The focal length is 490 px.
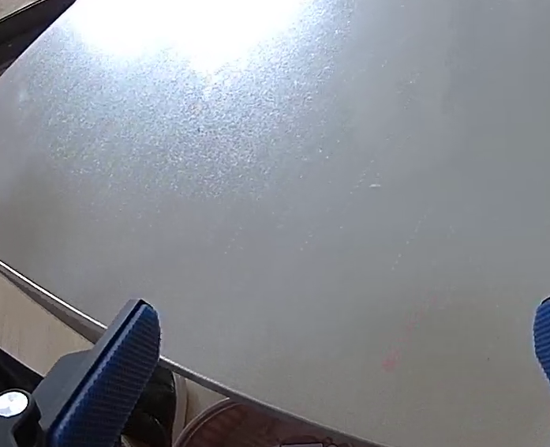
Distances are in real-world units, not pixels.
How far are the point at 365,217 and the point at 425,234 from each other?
0.120ft

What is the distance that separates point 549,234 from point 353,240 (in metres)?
0.11

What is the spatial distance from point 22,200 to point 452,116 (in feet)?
1.10

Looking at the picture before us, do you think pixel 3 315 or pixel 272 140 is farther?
pixel 3 315

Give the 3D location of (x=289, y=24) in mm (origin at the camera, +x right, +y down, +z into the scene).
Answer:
(10, -175, 403)

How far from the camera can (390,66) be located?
345 millimetres

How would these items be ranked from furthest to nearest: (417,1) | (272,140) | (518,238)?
(417,1) → (272,140) → (518,238)

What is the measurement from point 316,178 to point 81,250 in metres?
0.17

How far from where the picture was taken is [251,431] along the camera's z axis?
54.9cm

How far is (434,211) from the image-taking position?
0.886ft

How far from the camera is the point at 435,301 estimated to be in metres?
0.24

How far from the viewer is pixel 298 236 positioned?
0.928 feet

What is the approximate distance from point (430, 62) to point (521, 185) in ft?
0.42

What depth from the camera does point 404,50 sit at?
0.35 metres

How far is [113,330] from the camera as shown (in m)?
0.10

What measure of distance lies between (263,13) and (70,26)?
0.25 m

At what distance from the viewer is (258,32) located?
405 mm

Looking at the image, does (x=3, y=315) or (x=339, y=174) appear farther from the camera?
(x=3, y=315)

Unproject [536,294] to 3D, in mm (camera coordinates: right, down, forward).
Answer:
(135, 41, 227)

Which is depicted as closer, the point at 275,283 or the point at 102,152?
the point at 275,283

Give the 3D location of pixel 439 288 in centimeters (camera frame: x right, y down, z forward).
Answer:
(8.5, 3.6, 24.4)

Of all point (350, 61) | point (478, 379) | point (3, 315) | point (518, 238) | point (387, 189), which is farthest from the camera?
point (3, 315)

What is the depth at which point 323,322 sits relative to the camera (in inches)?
9.87
